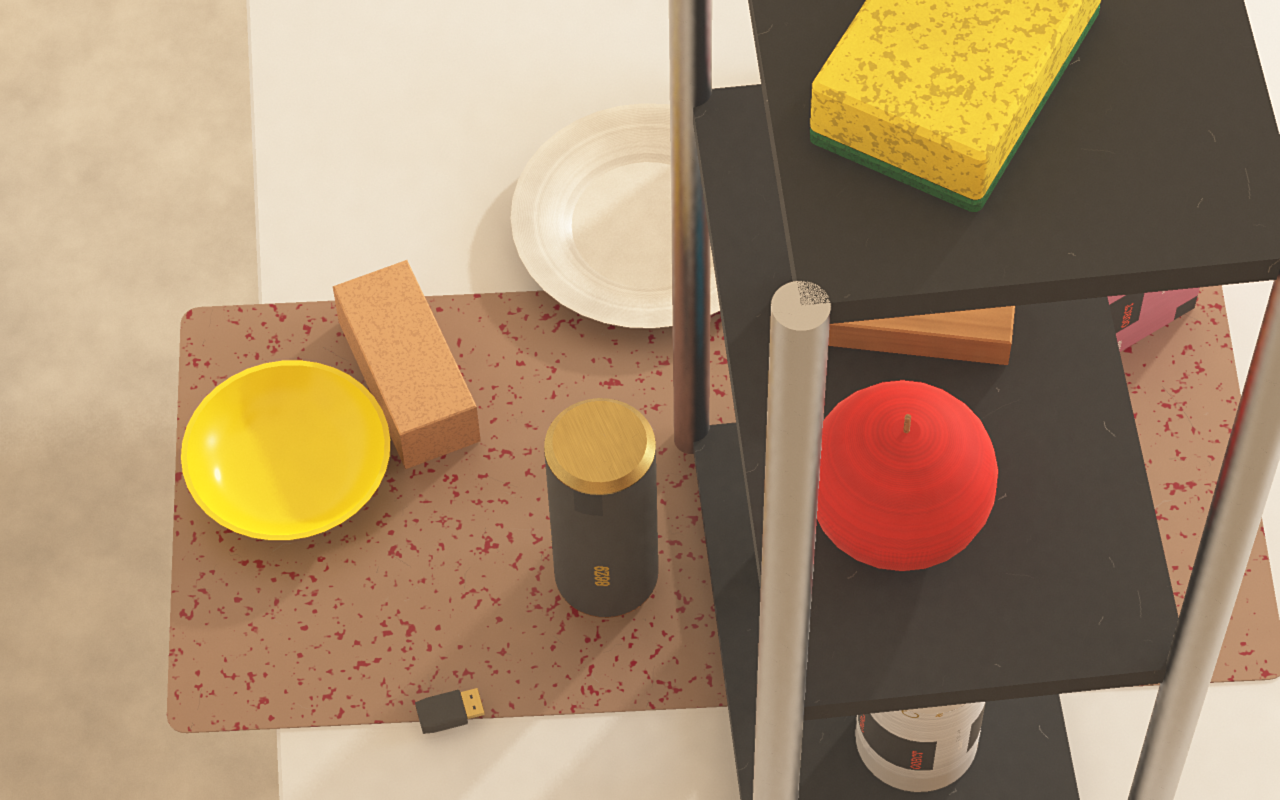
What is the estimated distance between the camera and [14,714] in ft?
7.411

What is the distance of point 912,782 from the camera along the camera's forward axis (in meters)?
1.518

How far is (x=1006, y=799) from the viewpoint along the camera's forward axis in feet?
4.998

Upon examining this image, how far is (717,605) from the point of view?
1581 mm

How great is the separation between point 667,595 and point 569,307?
174 mm

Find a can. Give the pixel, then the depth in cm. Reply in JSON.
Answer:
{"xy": [603, 506], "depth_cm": 149.1}

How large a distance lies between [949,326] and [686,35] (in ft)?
0.559

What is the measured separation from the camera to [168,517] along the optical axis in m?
2.342

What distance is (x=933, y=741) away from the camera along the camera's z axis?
58.18 inches

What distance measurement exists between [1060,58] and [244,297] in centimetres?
149.6

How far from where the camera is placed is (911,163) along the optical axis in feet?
3.272

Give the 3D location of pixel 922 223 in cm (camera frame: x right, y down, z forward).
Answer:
(9.0, -5.6, 100.1)

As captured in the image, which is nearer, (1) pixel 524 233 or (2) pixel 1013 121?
(2) pixel 1013 121

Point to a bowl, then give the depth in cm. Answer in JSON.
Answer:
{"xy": [285, 450], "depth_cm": 164.2}

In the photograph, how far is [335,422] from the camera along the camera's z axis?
1.648 meters

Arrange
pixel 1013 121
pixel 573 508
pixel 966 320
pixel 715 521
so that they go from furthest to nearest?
pixel 715 521 → pixel 573 508 → pixel 966 320 → pixel 1013 121

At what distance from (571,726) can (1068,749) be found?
0.245 meters

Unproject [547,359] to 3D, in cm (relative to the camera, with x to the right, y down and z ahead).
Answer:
(-4.9, -2.2, 167.4)

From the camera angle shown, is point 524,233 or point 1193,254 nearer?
point 1193,254
